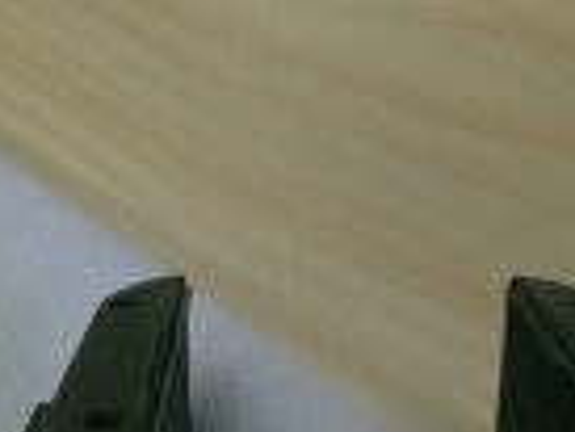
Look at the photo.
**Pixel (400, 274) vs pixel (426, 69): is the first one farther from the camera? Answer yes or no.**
no

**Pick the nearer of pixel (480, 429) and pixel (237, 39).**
pixel (480, 429)

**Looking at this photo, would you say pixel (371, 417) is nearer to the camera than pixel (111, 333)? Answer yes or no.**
no

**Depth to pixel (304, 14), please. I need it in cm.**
17.8 centimetres

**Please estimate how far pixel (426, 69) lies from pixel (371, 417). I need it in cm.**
6.8 centimetres

